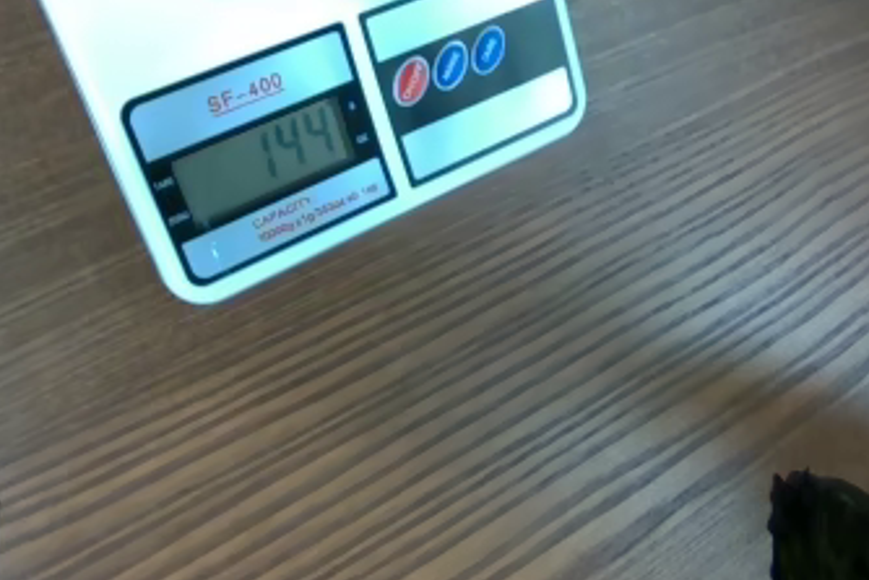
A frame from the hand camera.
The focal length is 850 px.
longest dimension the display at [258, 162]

Around 5.0cm, longest side.

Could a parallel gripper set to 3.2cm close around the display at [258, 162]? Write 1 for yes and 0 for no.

1

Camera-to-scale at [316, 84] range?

Depth: 24.4cm.

